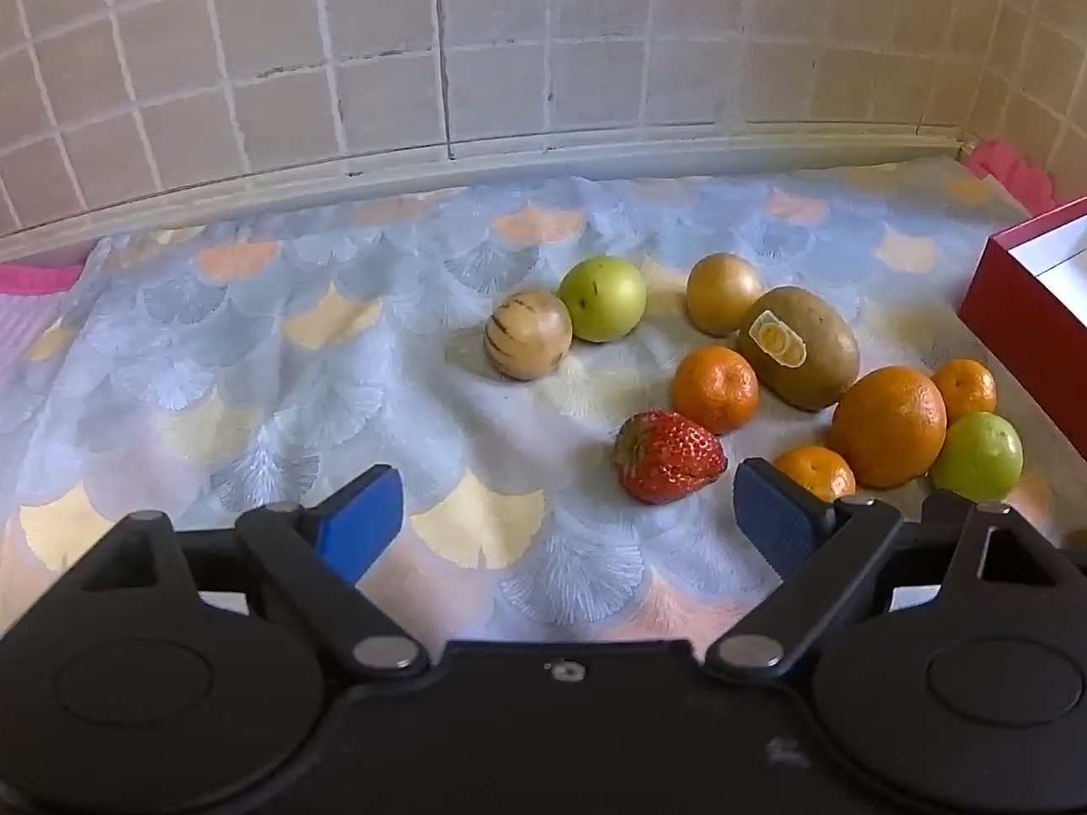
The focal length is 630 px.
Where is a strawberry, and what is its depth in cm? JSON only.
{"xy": [670, 457], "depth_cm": 24.4}
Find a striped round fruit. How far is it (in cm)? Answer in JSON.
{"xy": [528, 334], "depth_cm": 29.7}
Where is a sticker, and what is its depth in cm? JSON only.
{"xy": [800, 348], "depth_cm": 28.8}
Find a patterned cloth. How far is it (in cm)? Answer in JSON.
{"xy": [230, 372], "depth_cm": 30.3}
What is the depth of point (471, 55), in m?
0.396
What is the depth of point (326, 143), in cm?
40.9
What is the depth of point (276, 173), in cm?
41.0
